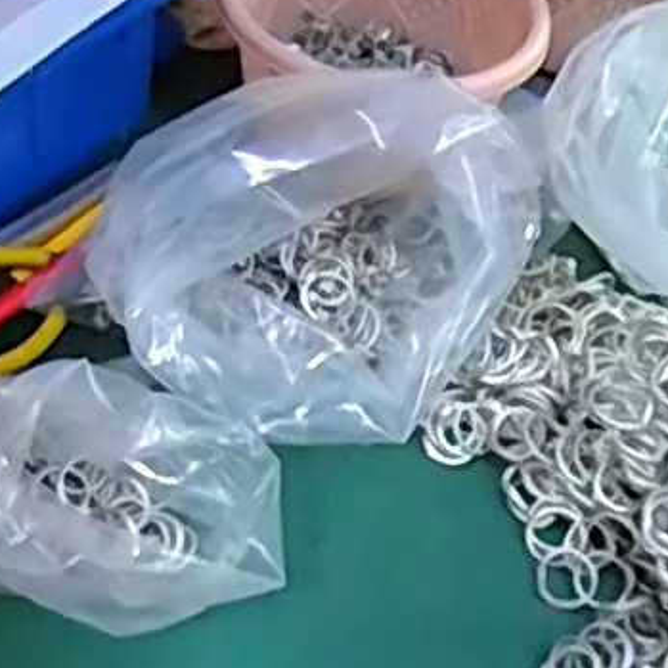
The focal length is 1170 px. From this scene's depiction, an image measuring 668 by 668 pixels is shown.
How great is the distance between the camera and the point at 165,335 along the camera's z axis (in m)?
0.41

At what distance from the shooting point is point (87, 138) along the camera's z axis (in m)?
0.54

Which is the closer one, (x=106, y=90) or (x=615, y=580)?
(x=615, y=580)

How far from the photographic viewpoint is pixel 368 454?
46.0 centimetres

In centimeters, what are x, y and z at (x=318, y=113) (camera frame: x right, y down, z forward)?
(-0.6, -8.3, 43.4)

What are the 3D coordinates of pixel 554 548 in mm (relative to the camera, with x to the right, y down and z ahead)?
(80, 78, 435)

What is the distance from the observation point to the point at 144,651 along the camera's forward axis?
1.269 feet

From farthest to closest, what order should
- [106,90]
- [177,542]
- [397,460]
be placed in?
[106,90], [397,460], [177,542]

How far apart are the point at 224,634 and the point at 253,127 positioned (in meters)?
0.18

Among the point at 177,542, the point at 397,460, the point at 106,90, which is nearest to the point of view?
the point at 177,542

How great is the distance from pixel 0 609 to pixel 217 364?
11.2 cm

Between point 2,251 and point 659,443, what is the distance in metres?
0.27

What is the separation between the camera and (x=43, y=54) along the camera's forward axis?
44.0cm

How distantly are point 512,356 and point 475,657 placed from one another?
121 millimetres

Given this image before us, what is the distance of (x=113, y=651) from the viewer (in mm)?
385

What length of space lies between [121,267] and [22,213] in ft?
0.39

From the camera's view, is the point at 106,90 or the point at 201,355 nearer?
the point at 201,355

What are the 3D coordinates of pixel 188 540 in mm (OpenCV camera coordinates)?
(-50, 70, 404)

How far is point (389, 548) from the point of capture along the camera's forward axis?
0.43 m

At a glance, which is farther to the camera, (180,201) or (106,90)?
(106,90)

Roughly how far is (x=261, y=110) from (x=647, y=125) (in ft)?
0.46

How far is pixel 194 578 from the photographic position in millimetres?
400

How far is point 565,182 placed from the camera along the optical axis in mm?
446
